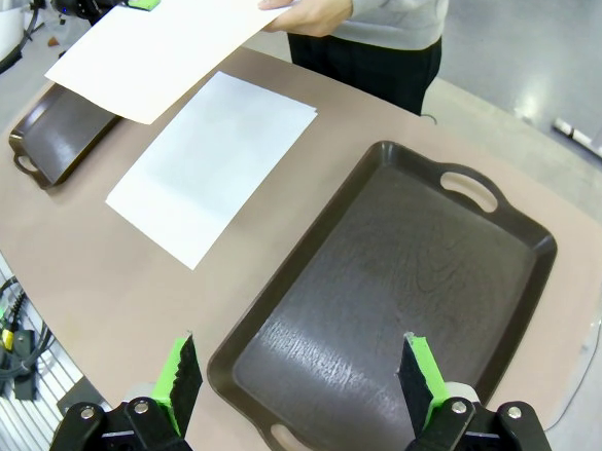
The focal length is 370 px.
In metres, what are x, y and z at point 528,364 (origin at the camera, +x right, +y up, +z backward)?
(0.278, -0.168, -0.372)

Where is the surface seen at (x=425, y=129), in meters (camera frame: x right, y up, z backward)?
(0.186, 0.143, -0.522)

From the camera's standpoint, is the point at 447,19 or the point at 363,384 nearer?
the point at 363,384

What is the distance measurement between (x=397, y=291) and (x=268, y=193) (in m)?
0.217

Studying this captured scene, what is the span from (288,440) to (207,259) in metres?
0.250

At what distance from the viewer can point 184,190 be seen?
20.80 inches

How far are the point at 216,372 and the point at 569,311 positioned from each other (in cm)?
45.4

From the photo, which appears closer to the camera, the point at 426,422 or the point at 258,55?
the point at 426,422

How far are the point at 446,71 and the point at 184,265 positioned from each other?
177.9cm

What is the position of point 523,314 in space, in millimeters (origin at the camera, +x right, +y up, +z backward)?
(266, -105, -380)

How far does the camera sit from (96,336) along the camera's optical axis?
450 millimetres

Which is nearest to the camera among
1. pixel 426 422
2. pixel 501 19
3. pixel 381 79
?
pixel 426 422

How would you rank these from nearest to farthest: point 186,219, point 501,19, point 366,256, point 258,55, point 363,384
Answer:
point 363,384 → point 366,256 → point 186,219 → point 258,55 → point 501,19

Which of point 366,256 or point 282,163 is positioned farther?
point 282,163

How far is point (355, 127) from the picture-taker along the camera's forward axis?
1.762 feet

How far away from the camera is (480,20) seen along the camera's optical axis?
1916 millimetres

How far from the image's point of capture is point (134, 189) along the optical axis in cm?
54.3

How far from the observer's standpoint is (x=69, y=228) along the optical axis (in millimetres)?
532

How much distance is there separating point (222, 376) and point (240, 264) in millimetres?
144

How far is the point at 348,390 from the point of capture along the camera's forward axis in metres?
0.385

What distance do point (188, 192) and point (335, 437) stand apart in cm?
38.4

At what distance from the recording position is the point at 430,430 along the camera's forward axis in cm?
7.6

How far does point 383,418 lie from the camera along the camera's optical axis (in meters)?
0.366
